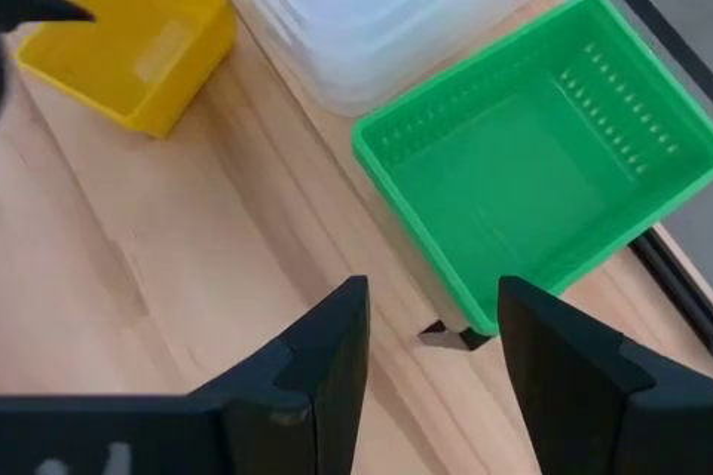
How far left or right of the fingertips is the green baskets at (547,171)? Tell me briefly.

Looks like 77 millimeters to the right.

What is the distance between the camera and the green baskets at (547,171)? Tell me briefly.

Around 278 millimeters.

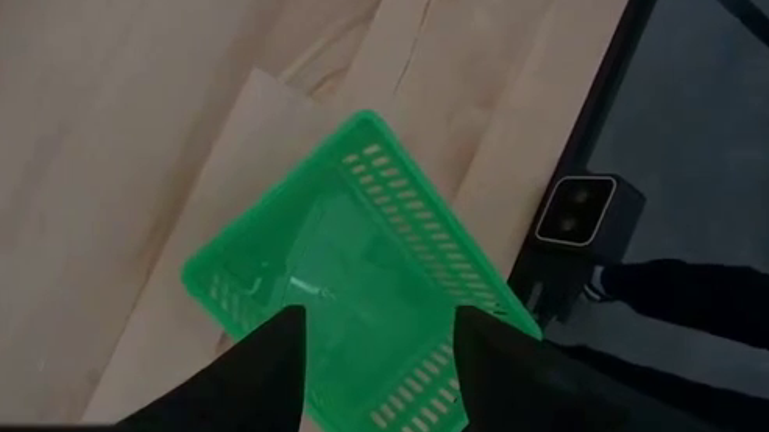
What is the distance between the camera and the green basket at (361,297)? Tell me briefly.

Around 292 millimeters.

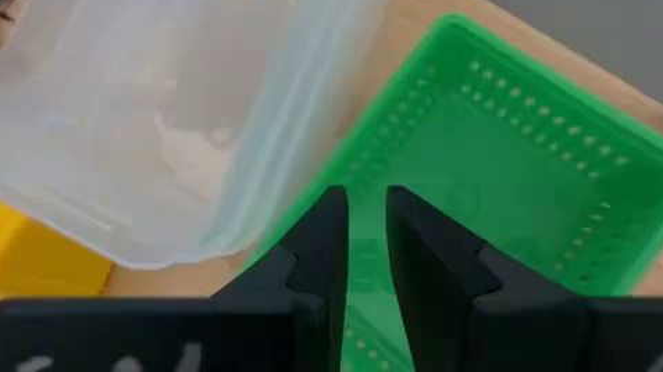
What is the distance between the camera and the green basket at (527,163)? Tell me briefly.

Around 216 millimeters.

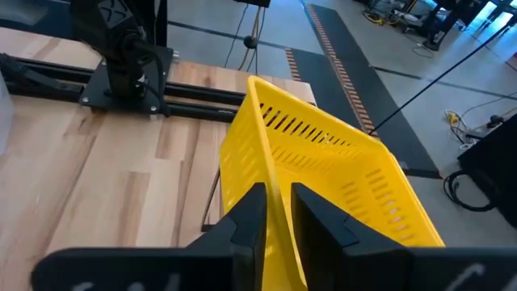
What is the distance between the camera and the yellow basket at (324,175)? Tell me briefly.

Around 255 millimeters.

